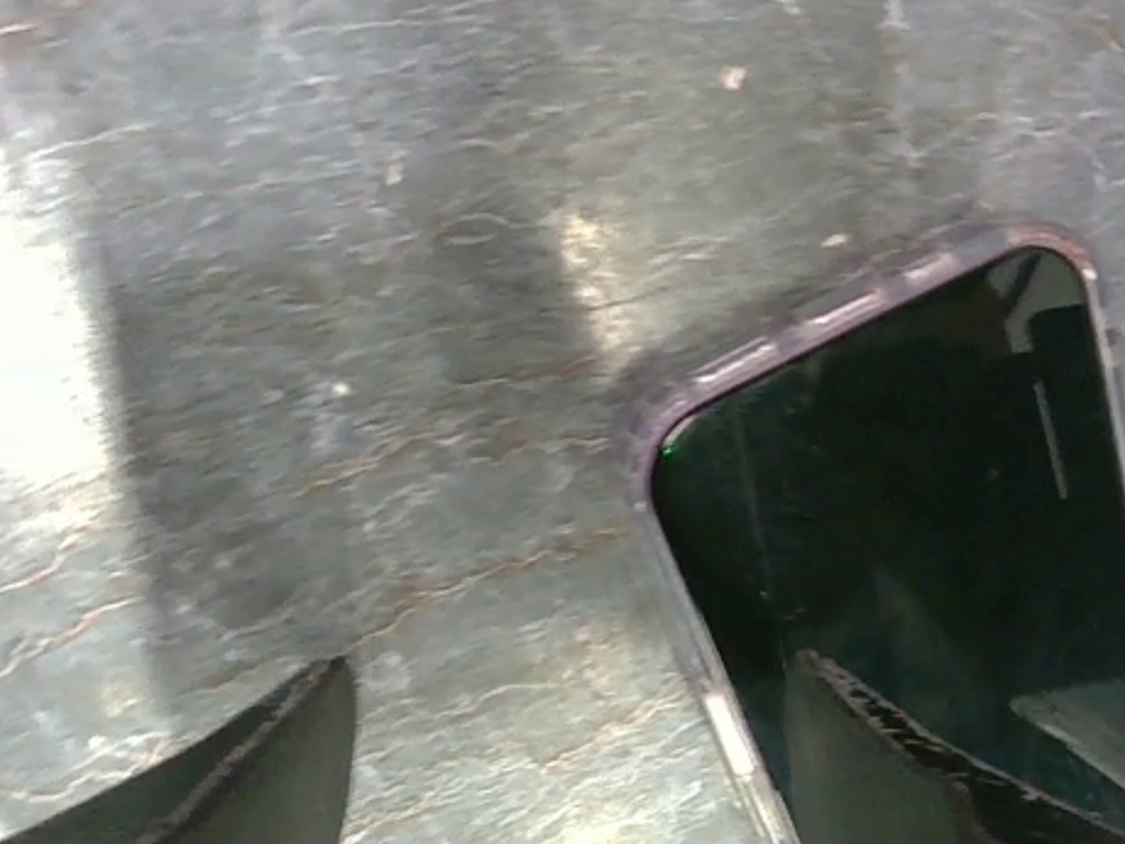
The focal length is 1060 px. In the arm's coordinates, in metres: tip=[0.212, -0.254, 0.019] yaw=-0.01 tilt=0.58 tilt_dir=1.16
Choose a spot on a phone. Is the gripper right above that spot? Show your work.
Phone: at (893, 514)
Going straight down, the gripper lands at: (554, 656)
Offset right in the picture ≈ 0.048 m
Offset up in the picture ≈ 0.022 m
Picture right, in the arm's axes = (cos(yaw), sin(yaw)) = (cos(-0.01), sin(-0.01)) = (1.000, -0.010)
Picture up, in the arm's axes = (-sin(yaw), cos(yaw)) = (0.010, 1.000)
Move = offset right × picture right + offset up × picture up = 0.048 × (1.000, -0.010) + 0.022 × (0.010, 1.000) = (0.048, 0.022) m
Goal = tip + move = (0.212, -0.254) + (0.048, 0.022) = (0.260, -0.232) m
Distance to move = √(0.048² + 0.022²) = 0.053 m
Lined up (within 0.02 m)? 0.053 ≥ 0.02, so no
